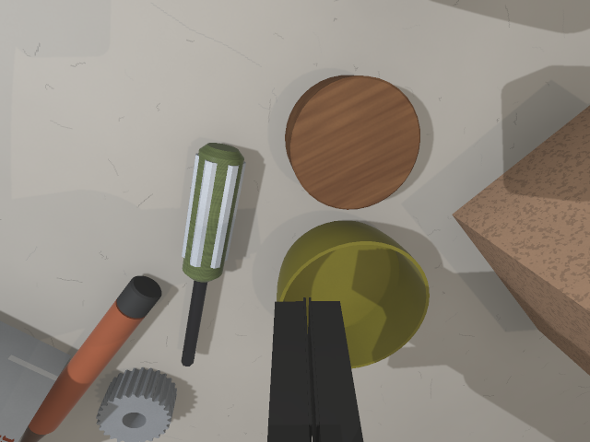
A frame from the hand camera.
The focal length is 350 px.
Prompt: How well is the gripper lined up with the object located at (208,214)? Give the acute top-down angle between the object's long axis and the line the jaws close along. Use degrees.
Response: 76

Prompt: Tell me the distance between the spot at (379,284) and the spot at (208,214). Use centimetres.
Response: 10.2

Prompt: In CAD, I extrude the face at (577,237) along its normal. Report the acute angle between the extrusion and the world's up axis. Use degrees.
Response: 90

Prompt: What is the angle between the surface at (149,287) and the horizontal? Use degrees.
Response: 90

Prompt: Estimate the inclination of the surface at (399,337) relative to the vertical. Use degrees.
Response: 2

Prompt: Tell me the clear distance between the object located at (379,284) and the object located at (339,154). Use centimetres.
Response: 1.2

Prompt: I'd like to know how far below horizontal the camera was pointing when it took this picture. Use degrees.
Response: 66

